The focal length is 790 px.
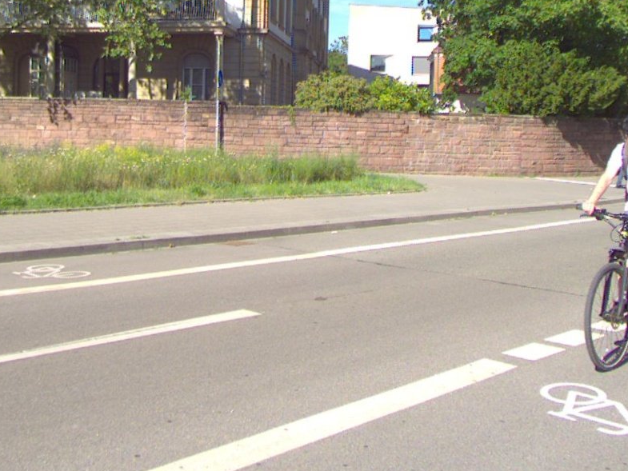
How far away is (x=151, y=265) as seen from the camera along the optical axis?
30.8 ft

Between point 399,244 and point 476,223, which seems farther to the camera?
point 476,223

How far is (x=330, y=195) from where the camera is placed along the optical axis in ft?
59.3

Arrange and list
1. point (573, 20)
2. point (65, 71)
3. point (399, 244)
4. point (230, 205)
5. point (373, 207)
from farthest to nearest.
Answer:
point (65, 71), point (573, 20), point (373, 207), point (230, 205), point (399, 244)

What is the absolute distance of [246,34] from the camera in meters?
39.9

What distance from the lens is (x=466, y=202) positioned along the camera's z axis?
18.5 m

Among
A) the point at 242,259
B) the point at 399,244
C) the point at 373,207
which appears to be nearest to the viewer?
the point at 242,259

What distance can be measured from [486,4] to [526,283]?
85.5 feet

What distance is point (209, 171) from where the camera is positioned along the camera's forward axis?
1821 cm

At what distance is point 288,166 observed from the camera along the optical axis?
66.0 feet

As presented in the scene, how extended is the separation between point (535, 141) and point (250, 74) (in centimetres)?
1480

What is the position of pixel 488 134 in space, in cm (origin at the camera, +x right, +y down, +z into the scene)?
(645, -371, 3115)

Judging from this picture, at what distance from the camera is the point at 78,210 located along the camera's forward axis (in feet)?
42.9

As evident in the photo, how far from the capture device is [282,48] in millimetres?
45687

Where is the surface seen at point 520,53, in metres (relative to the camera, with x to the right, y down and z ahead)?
(8.03, -6.93, 32.38)

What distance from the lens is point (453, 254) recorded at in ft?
36.9

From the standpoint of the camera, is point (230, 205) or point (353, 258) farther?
point (230, 205)

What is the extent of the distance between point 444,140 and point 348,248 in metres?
19.6

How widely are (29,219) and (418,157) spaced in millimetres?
20049

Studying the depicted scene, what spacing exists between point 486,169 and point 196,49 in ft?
55.8

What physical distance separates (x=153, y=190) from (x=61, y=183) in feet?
6.00

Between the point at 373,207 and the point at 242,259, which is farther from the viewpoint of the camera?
the point at 373,207

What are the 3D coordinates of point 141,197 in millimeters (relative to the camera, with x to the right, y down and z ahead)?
(-3235, -661, 14649)
